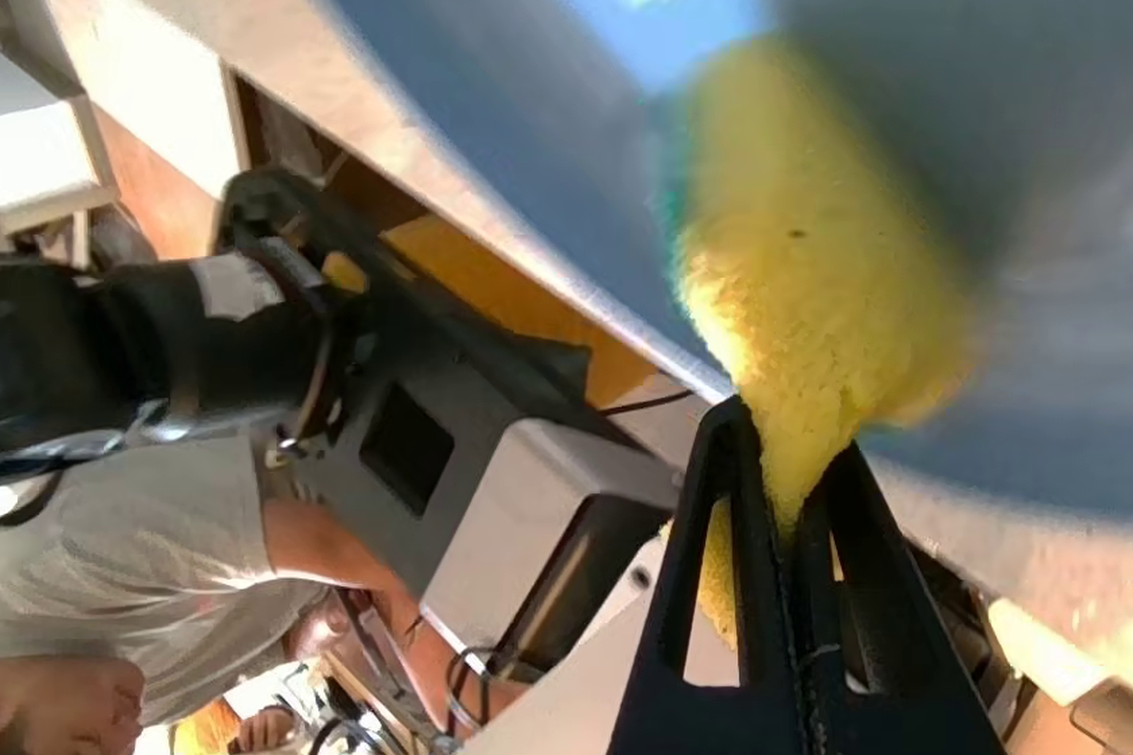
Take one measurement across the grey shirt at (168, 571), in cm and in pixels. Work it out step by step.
Physical size ≈ 30.4 cm
Edge pixels: (3, 657), (261, 524)
Size in the image = √((261 − 3)² + (657 − 524)²) = 290 px
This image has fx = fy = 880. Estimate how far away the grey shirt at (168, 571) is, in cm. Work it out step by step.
Distance = focal length × physical size ÷ size in the image = 880 × 30.4 ÷ 290 = 92.2 cm
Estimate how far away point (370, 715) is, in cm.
168.8
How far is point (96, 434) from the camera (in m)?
0.366
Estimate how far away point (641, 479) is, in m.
0.404
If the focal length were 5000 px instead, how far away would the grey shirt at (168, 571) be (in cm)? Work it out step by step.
Distance = focal length × physical size ÷ size in the image = 5000 × 30.4 ÷ 290 = 524.1 cm
